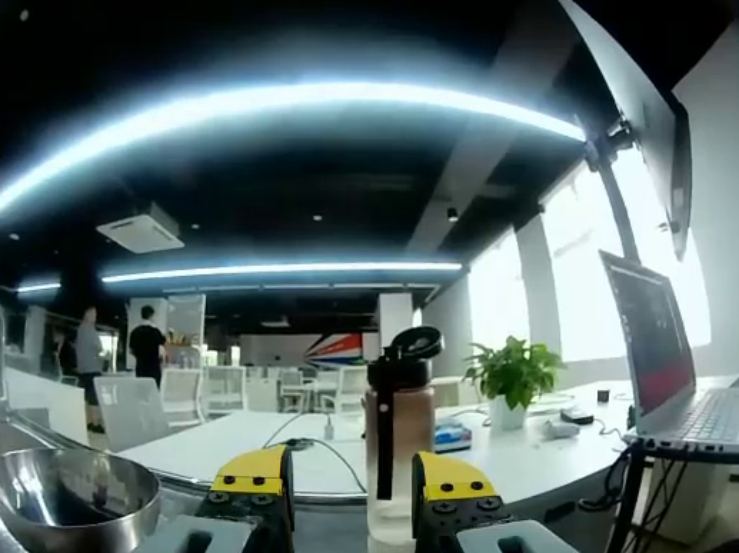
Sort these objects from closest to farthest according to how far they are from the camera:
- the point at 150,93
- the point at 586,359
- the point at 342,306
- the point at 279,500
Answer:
1. the point at 279,500
2. the point at 150,93
3. the point at 586,359
4. the point at 342,306

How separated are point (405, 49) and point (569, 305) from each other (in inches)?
112.84

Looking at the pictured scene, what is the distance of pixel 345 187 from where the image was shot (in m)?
3.216

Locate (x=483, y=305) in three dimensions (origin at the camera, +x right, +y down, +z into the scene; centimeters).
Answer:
(184.7, 43.5, 463.4)

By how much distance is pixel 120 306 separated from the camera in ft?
13.241

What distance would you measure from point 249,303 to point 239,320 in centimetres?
38.3

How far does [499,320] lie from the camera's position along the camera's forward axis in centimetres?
413.8

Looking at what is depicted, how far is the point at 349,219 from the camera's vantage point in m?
3.824

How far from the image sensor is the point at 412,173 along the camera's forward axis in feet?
10.068

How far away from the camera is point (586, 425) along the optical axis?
0.693 meters

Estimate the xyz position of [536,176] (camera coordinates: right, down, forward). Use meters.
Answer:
(1.951, -1.214, 3.034)

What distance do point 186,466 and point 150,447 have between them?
0.197 m

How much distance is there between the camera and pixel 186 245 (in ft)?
12.245

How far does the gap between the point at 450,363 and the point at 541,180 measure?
375.4 centimetres

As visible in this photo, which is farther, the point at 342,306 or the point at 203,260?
the point at 342,306

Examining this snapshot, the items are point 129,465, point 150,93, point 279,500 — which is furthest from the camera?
point 150,93

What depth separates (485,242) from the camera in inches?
181.87

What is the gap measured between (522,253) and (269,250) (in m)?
3.557

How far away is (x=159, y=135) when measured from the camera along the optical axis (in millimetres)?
2008

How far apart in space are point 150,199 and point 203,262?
1610 millimetres

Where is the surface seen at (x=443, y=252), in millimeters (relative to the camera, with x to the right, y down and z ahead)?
(1243, -418, 4969)

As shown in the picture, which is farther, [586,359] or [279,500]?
[586,359]

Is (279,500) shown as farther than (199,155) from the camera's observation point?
No
